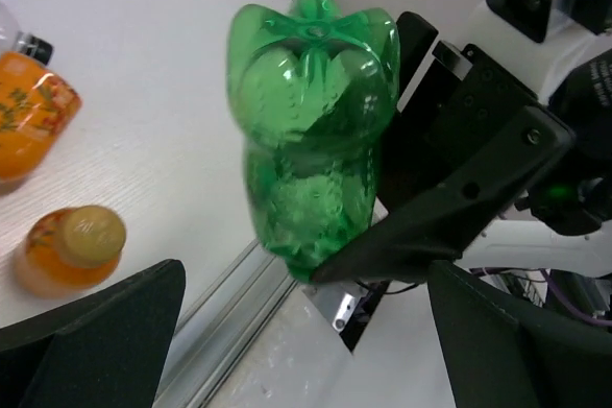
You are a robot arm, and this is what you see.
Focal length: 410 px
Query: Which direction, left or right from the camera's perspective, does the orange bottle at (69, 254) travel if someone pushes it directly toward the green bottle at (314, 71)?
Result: right
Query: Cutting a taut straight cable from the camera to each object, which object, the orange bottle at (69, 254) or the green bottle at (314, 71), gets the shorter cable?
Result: the green bottle
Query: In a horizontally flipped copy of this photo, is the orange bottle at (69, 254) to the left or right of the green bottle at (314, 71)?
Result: right
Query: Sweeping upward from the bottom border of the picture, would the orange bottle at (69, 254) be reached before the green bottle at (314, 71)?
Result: yes
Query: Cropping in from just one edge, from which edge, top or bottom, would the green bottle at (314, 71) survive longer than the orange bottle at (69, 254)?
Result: bottom
